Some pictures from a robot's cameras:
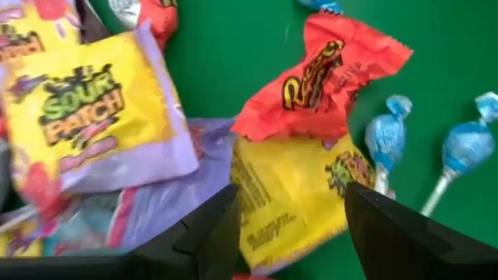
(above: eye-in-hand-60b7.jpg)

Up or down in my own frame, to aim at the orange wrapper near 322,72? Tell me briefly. Move up in the image.
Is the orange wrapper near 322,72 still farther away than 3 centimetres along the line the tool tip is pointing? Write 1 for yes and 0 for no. 1
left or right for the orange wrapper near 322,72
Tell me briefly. Right, that's it.
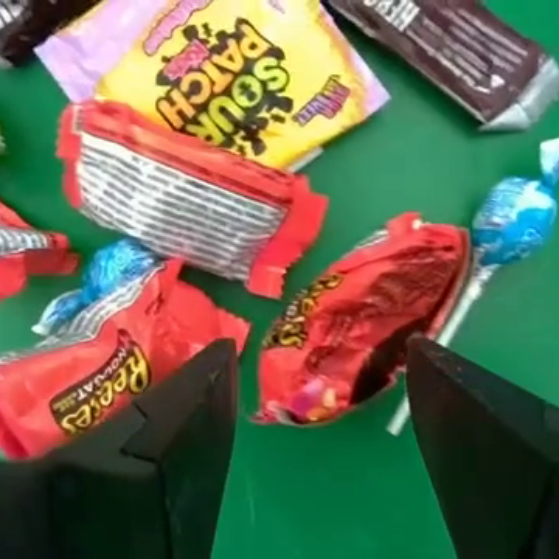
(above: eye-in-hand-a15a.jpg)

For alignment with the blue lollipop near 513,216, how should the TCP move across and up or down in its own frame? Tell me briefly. Roughly 5.0 centimetres right and 2.5 centimetres up.
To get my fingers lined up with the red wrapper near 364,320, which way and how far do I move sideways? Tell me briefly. Roughly 0.8 centimetres right.
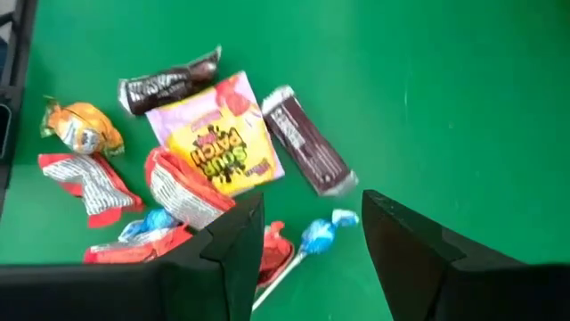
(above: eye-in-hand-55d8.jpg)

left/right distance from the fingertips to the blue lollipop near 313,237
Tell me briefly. I'd say 0.9 centimetres right.
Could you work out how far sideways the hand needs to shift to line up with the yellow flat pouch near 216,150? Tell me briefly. 5.7 centimetres left, approximately.
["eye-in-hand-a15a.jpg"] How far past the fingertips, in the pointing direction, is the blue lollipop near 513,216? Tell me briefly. Roughly 3.1 centimetres.
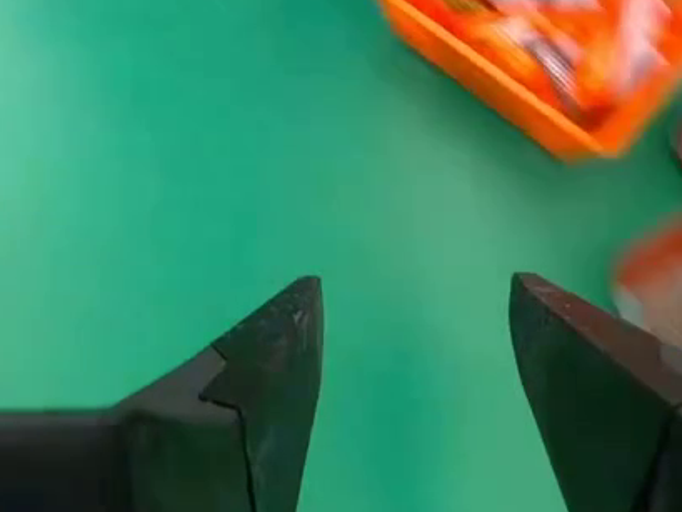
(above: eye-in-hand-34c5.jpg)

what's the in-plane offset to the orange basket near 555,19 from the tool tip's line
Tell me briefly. Just 9.5 centimetres right and 5.3 centimetres up.
